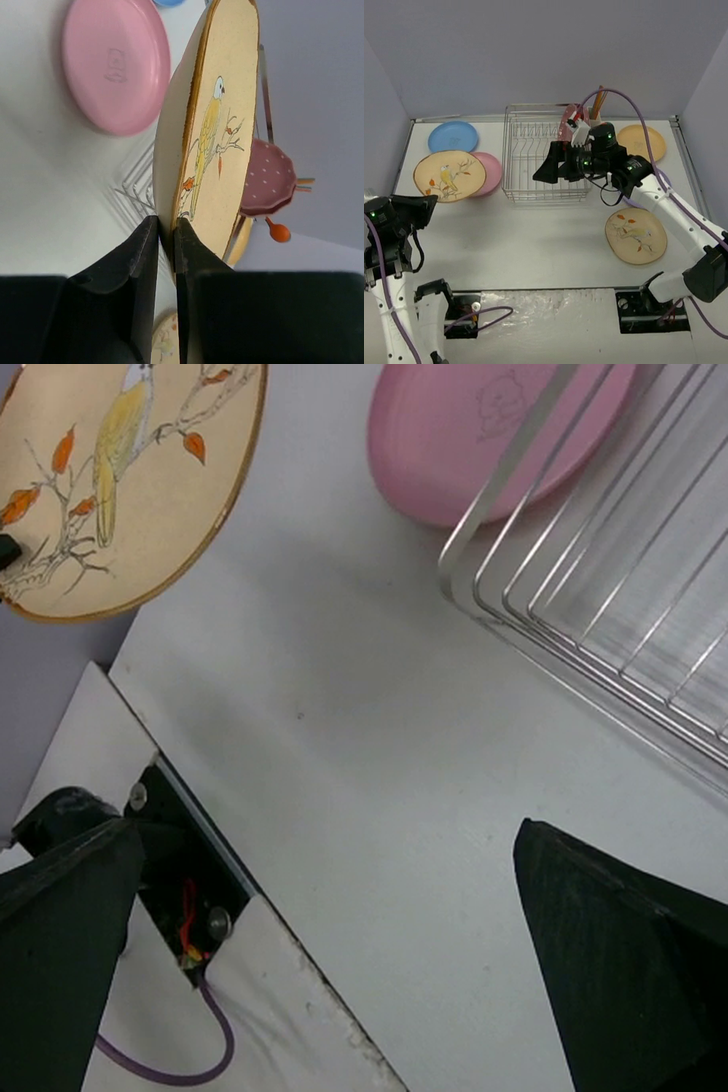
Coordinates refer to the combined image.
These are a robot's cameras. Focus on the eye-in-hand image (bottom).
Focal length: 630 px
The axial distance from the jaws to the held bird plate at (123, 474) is 0.231 m.
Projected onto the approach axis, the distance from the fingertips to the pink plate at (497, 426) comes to 0.372 m.
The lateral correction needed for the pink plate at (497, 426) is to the right.
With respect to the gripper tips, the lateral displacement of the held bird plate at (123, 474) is 0.105 m to the left.
